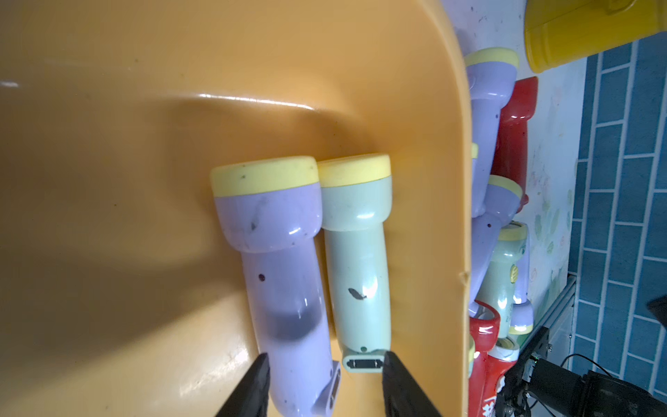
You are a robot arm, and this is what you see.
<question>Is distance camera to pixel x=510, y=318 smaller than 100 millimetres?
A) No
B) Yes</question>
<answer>A</answer>
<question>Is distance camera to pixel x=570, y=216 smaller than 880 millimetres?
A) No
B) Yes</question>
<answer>B</answer>
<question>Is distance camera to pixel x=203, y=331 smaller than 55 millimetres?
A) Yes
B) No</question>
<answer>B</answer>
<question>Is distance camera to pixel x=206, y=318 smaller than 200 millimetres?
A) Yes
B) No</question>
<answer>A</answer>
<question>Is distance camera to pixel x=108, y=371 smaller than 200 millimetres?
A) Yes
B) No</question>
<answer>A</answer>
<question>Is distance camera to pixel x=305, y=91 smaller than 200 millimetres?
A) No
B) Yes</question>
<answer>B</answer>
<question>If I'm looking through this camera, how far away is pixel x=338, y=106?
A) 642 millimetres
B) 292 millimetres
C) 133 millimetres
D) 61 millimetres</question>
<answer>C</answer>
